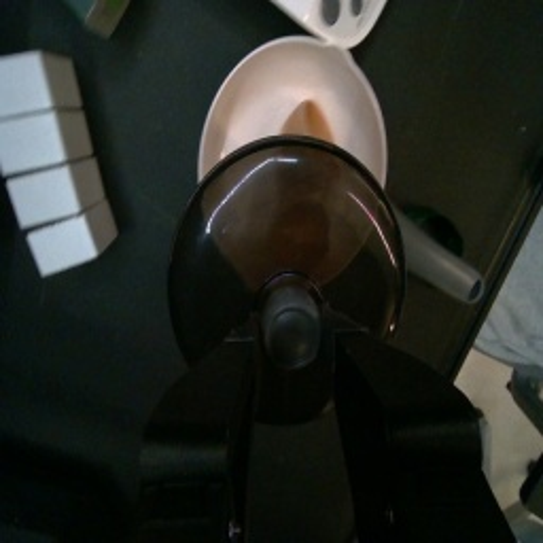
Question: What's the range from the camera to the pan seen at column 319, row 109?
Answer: around 0.224 m

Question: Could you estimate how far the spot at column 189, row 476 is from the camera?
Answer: around 0.069 m

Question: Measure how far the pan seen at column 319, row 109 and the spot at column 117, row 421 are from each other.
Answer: around 0.244 m

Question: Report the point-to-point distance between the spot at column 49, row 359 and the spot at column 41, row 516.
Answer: around 0.096 m

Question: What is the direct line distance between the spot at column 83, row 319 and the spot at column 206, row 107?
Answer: around 0.150 m

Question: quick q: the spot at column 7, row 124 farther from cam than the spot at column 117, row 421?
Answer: no

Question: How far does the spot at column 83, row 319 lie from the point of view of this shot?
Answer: around 0.249 m

